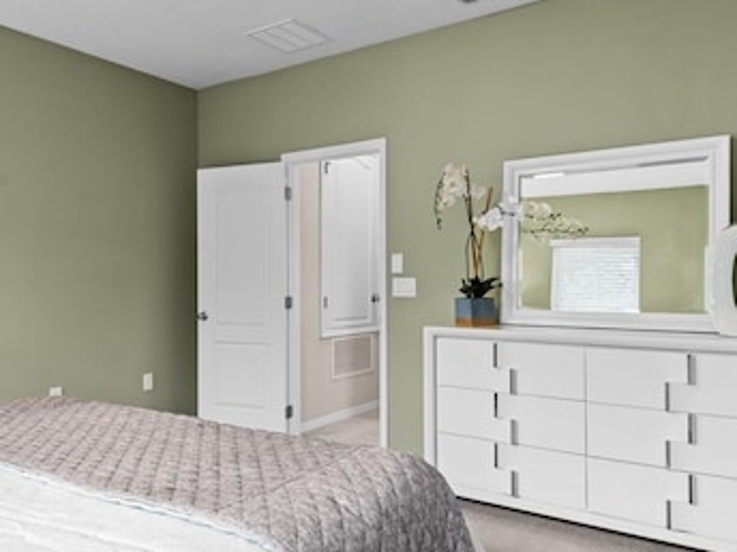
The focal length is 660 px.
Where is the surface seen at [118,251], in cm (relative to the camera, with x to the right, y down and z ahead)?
(-170, -17, 443)

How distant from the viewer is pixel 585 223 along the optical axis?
343 centimetres

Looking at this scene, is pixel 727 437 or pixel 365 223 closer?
pixel 727 437

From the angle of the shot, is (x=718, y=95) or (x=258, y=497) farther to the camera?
(x=718, y=95)

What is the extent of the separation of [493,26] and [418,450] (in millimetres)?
2479

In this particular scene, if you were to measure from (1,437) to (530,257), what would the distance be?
2.62m

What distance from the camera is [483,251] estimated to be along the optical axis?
3.71m

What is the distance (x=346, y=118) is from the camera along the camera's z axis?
4274mm

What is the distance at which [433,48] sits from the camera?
3.92 meters

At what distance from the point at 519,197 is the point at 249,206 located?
194 centimetres

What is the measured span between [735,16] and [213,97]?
3.41m

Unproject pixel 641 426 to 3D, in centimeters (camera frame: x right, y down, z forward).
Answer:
(114, 63, 282)

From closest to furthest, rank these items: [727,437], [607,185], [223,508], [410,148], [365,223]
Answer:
[223,508] → [727,437] → [607,185] → [410,148] → [365,223]

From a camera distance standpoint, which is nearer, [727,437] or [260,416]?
[727,437]

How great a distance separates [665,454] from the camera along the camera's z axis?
2772 mm

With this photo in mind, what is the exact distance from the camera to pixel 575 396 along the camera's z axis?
9.81ft

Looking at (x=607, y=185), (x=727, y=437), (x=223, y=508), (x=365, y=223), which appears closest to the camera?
(x=223, y=508)

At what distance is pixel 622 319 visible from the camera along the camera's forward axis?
330cm

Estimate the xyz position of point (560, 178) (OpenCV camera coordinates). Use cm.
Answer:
(100, -51, 351)

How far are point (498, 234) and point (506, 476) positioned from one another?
4.21 ft

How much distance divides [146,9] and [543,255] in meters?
2.52

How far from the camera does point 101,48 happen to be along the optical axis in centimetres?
410

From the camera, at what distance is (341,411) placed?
5.46m
